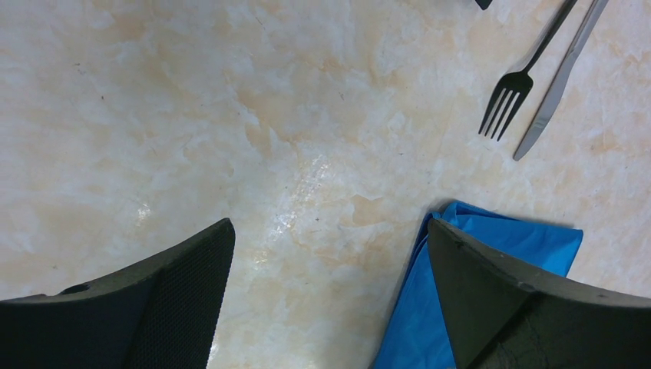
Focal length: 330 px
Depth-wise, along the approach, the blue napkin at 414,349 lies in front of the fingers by 1.8 cm.
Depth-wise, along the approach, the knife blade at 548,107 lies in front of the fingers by 19.2 cm.
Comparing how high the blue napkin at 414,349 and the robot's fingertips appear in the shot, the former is lower.
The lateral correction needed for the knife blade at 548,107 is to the right.
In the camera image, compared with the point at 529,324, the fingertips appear higher.
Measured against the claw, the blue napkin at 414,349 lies right.
